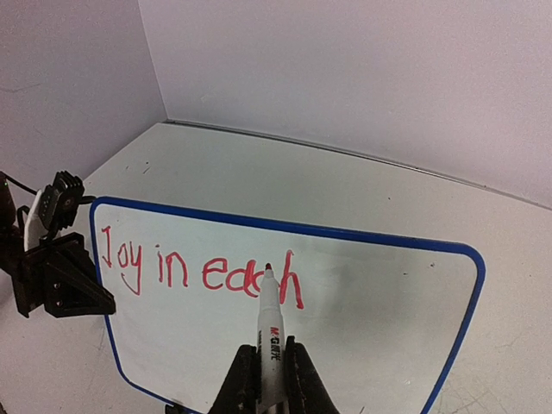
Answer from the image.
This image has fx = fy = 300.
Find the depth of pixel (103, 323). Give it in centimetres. about 34.7 centimetres
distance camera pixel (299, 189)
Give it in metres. about 0.510 metres
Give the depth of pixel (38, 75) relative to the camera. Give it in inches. about 17.8 inches
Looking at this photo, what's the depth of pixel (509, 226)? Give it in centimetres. about 39.0 centimetres
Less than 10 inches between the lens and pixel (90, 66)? no
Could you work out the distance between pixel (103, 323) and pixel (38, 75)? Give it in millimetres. about 520 millimetres
